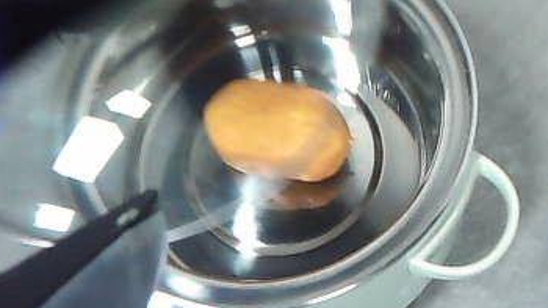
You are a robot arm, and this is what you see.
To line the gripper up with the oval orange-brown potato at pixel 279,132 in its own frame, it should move 0.046 metres left and 0.111 metres down.
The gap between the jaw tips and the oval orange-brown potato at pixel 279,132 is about 0.284 metres.
